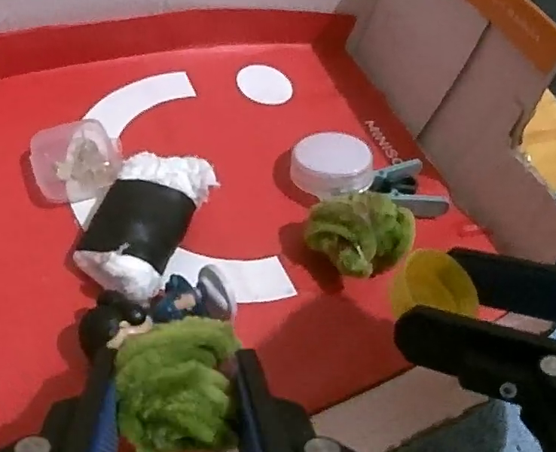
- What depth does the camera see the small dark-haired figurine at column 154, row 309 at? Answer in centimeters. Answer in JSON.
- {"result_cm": 13.9}
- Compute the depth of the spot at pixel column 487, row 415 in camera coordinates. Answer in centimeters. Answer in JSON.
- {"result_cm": 18.3}
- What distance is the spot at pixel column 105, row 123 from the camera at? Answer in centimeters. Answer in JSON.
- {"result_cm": 20.0}
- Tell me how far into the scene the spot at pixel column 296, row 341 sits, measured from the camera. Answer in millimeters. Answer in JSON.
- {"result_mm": 168}
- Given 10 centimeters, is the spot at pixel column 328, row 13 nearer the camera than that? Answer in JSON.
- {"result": false}
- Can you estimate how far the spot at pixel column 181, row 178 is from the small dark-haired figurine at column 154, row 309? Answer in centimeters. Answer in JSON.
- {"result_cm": 5.4}
